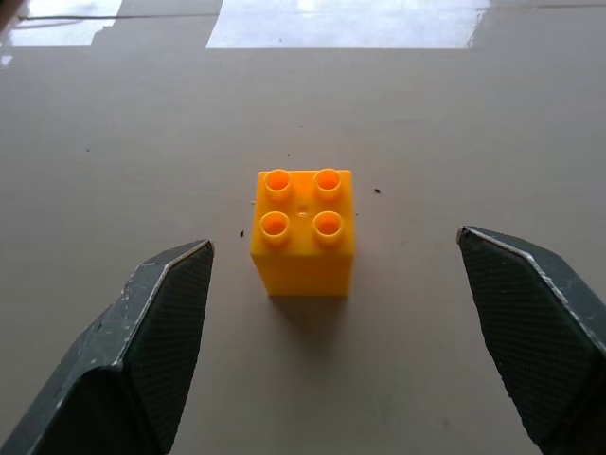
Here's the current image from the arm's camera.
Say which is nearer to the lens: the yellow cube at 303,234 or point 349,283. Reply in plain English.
In this photo, of the yellow cube at 303,234 and point 349,283, the one closer to the camera is the yellow cube at 303,234.
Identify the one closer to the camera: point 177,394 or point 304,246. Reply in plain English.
Between point 177,394 and point 304,246, the one closer to the camera is point 177,394.
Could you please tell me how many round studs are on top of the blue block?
Four, but the block is yellow-orange.
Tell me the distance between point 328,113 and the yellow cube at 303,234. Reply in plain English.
The direct distance between point 328,113 and the yellow cube at 303,234 works out to 0.105 m.
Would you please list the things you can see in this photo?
Toy block, two gripper fingers, shiny grey floor
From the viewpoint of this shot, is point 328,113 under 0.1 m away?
no
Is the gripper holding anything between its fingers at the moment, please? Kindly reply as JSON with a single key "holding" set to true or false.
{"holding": false}
